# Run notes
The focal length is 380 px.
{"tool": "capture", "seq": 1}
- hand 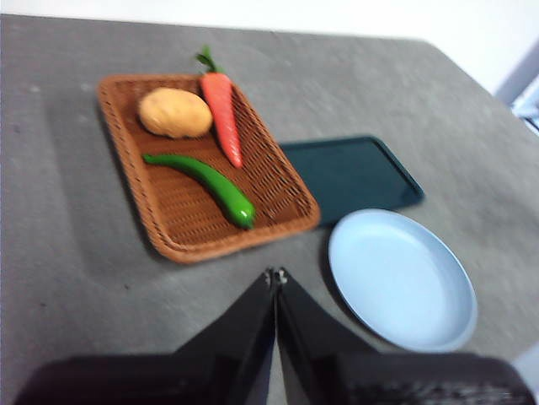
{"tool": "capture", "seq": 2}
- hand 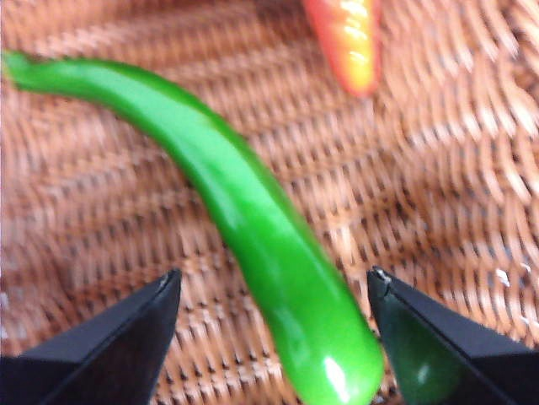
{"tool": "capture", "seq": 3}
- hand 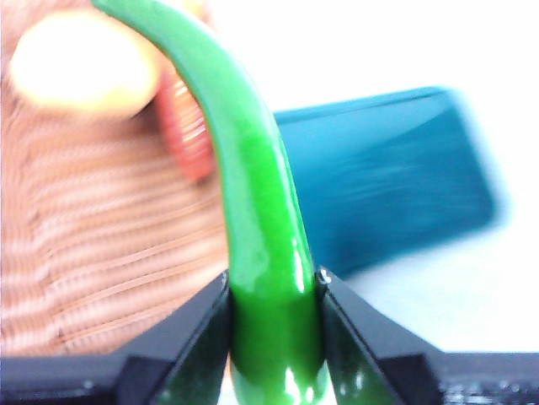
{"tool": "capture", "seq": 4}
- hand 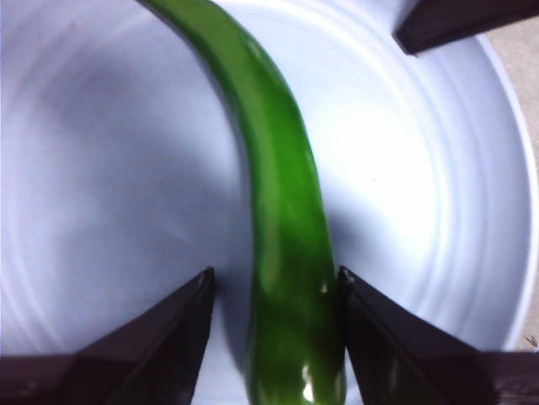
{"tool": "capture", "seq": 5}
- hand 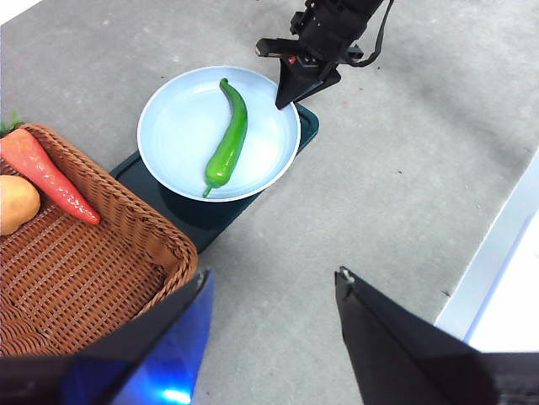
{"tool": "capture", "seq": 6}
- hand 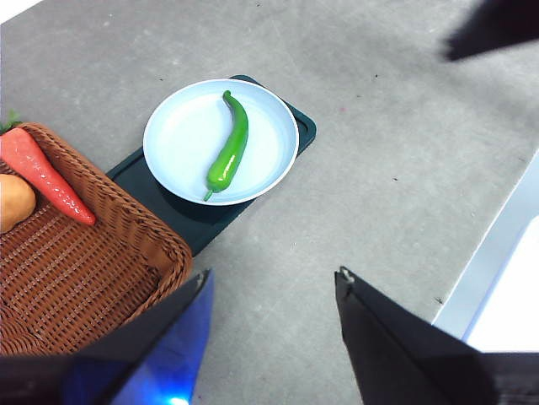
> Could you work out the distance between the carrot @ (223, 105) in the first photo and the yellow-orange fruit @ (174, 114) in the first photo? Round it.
0.07 metres
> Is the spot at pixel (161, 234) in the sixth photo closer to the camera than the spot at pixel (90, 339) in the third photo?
no
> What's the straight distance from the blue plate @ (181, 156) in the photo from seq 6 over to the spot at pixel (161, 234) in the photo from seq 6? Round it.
0.15 metres
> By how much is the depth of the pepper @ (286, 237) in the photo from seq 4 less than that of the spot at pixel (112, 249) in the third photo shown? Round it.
0.16 metres
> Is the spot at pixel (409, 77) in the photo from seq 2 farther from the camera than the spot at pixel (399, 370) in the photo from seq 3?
yes
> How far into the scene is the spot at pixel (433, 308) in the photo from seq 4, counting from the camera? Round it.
0.16 metres
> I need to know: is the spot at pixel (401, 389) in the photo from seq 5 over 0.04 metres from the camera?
yes
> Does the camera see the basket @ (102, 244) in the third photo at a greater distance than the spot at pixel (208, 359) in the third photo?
yes
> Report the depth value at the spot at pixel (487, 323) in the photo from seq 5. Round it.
0.41 metres
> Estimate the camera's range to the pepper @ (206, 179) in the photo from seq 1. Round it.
0.46 metres
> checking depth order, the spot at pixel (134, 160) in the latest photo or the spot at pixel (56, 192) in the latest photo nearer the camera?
the spot at pixel (56, 192) in the latest photo
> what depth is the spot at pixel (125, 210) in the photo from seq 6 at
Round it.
0.41 metres
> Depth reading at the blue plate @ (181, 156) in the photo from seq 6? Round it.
0.50 metres
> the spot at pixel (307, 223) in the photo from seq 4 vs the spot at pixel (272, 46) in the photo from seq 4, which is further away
the spot at pixel (272, 46) in the photo from seq 4
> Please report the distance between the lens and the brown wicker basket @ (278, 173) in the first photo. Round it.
0.48 metres
